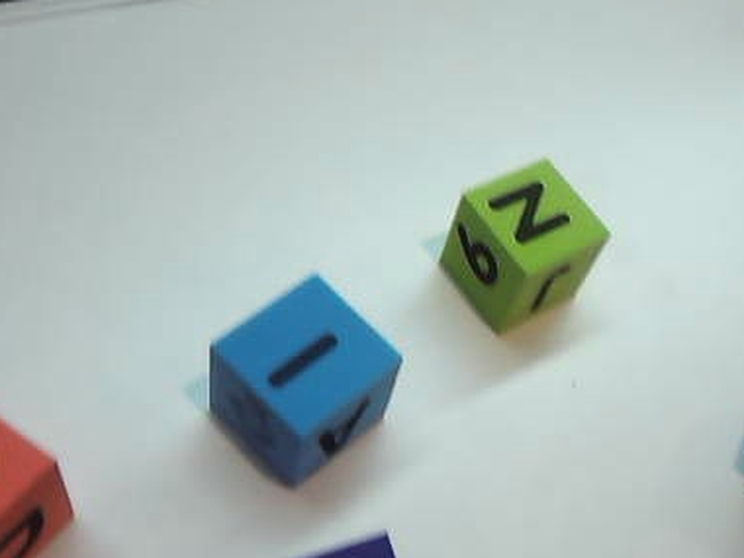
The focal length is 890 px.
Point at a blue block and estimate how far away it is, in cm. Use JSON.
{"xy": [304, 376], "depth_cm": 32.2}
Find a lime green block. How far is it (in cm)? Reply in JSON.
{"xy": [525, 239], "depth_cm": 38.3}
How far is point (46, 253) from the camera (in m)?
0.378
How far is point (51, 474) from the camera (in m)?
0.289
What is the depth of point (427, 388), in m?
0.389
